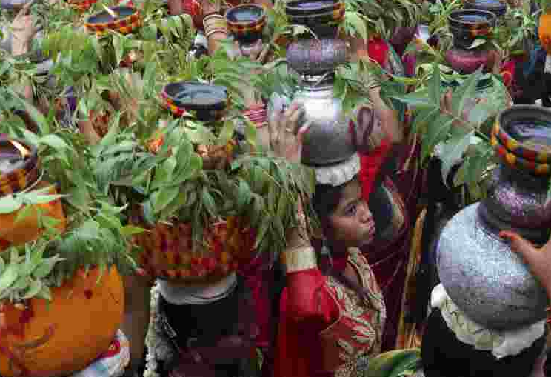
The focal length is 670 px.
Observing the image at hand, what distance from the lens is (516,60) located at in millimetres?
4677

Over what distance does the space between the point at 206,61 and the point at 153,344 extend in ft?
3.83

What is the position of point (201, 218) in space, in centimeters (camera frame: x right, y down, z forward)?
(-22, 9, 202)

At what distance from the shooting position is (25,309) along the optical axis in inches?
62.4

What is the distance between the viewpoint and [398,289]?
3.82 metres

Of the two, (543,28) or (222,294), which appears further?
(543,28)

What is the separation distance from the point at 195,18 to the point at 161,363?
2.70 meters

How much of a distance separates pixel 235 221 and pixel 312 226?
547 millimetres

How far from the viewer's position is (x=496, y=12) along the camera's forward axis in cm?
428

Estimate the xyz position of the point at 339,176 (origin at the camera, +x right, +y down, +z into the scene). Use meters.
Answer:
(0.26, -0.05, 2.75)

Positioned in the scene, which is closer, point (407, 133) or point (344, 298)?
point (344, 298)

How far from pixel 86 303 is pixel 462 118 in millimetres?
1123

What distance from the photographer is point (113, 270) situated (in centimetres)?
177

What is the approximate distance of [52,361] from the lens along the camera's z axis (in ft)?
5.44

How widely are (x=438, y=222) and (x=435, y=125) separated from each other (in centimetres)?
172

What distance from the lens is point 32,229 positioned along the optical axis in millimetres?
1588

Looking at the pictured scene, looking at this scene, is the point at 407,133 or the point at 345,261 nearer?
the point at 345,261

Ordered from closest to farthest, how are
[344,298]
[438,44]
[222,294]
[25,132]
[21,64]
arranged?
[25,132]
[222,294]
[344,298]
[21,64]
[438,44]

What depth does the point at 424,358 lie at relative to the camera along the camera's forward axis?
1.98 meters

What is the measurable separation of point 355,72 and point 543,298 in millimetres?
1429

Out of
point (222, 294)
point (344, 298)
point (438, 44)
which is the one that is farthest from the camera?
point (438, 44)

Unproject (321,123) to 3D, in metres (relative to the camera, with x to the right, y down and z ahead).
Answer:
(0.19, -0.26, 2.70)

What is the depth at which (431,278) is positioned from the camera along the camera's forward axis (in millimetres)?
3502
